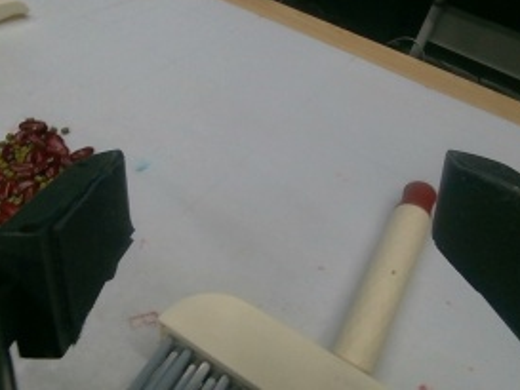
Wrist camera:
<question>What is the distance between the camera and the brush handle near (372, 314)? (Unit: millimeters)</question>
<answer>Approximately 214 mm.</answer>
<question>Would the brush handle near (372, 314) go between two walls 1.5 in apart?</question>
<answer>Yes.</answer>
